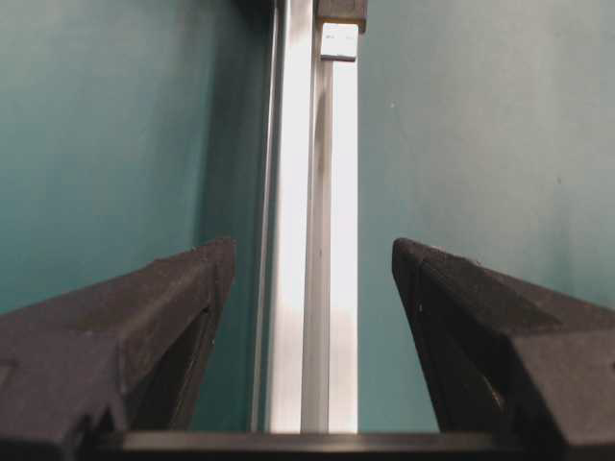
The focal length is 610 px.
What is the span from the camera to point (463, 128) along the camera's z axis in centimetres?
26.9

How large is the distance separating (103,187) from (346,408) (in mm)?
112

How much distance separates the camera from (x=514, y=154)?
0.273 metres

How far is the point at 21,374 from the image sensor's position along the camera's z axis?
9.1 centimetres

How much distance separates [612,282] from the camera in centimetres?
26.8

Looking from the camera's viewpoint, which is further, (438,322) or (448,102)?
(448,102)

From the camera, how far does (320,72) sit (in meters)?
0.226

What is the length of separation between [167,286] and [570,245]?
208 mm

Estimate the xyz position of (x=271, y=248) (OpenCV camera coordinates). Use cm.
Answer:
(-0.8, 0.7, 20.6)

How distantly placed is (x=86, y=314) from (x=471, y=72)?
9.04 inches

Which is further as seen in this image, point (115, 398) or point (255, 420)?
point (255, 420)

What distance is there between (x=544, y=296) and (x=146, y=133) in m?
0.161

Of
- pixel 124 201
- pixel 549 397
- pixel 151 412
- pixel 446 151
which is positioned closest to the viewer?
pixel 549 397

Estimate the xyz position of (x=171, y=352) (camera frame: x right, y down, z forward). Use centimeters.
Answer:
(-2.8, 2.8, 13.6)

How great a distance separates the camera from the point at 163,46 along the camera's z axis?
0.778ft

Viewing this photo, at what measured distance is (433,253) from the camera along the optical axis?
0.143 m

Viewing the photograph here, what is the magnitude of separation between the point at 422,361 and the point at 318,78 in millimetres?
122

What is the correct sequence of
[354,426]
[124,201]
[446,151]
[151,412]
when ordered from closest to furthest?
[151,412] → [354,426] → [124,201] → [446,151]

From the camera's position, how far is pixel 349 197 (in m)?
0.209

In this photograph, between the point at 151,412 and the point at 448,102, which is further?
the point at 448,102

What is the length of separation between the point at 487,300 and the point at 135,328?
6.0 cm

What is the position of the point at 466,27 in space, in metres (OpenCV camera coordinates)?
(0.080, -0.094, 0.288)

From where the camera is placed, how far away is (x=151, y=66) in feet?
0.763
